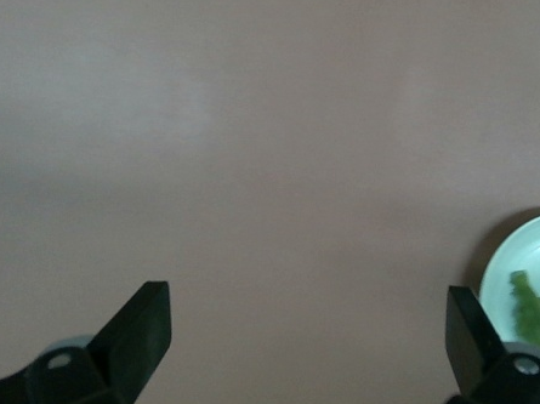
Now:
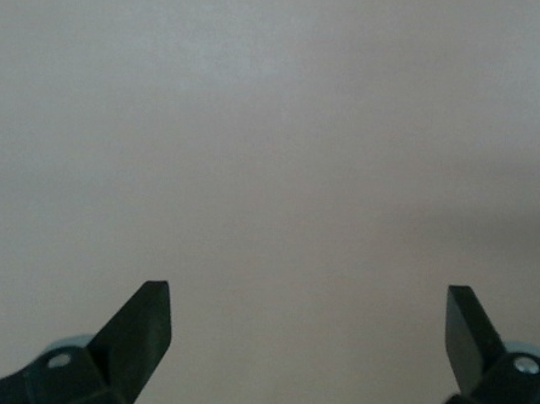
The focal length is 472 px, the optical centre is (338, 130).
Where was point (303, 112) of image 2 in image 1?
[57, 234]
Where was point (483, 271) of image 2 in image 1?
out of view
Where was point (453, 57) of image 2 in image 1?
[266, 186]
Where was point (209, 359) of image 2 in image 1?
out of view
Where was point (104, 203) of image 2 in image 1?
out of view
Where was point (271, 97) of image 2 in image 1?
[14, 209]
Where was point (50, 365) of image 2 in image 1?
on the gripper
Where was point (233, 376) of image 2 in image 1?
out of view
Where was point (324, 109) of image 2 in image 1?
[86, 234]
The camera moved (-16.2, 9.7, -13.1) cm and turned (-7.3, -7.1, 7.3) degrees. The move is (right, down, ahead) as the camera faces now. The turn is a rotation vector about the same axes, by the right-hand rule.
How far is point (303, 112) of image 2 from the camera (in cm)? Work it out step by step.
In image 1: (57, 234)
Lens distortion: small
Without the rotation = (57, 234) rotated by (7.3, 7.1, -7.3) degrees = (147, 196)
Shift in x = 147 - 303 = -156 px
Pixels from centre = 147 - 338 = -191 px
Depth = (focal length · move right - pixels from centre · move ahead) / shift = (472 · (-16.2) - (-191) · (-13.1)) / (-156) = (-7646.4 - 2502.1) / (-156) = -10148.5 / (-156) = 65.1 cm
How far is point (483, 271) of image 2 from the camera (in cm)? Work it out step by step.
In image 1: out of view, so can't triangulate
Depth ≈ 64.8 cm
